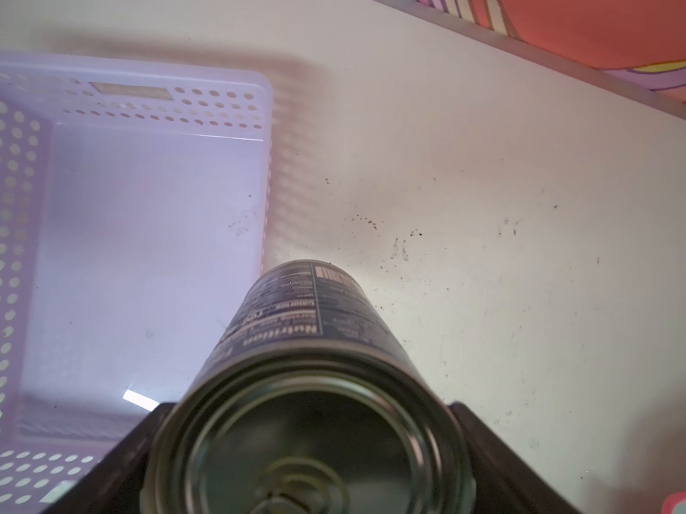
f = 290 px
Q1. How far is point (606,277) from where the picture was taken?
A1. ~0.354 m

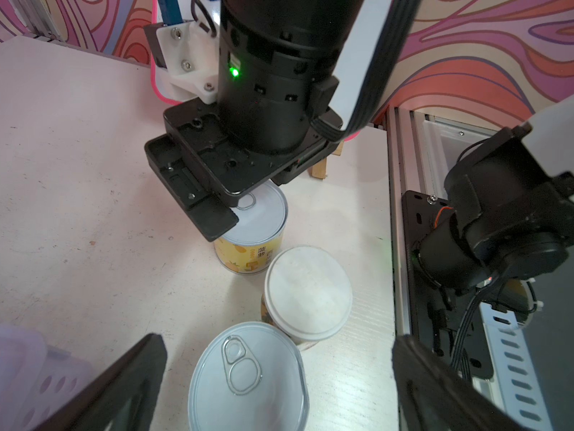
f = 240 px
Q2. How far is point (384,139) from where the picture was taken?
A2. ~0.405 m

